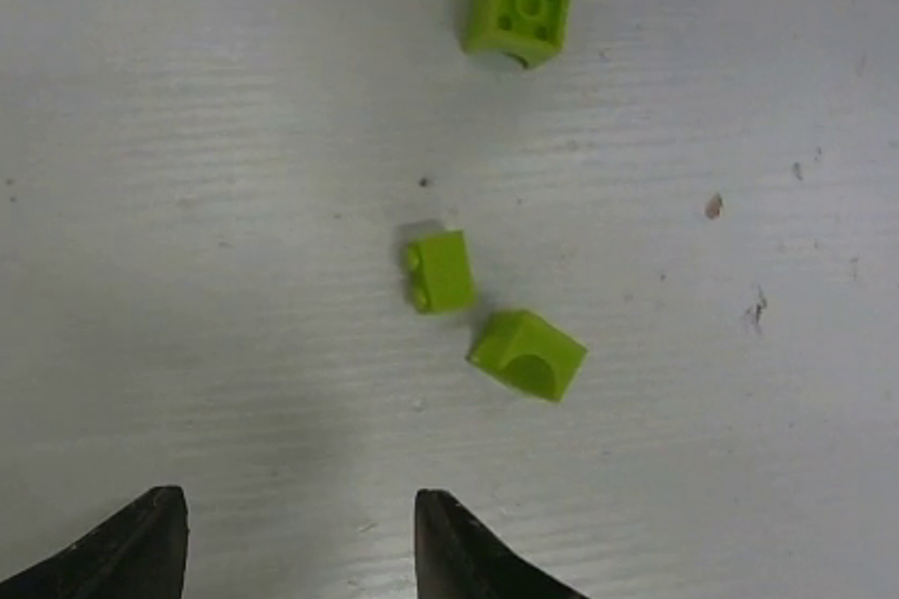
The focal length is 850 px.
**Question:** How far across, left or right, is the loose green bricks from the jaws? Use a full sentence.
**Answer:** The arm's lateral step to align the jaws with the loose green bricks is 2.5 centimeters to the right.

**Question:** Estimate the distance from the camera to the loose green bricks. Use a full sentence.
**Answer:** From where the picture was taken, the loose green bricks are about 17.1 centimeters away.

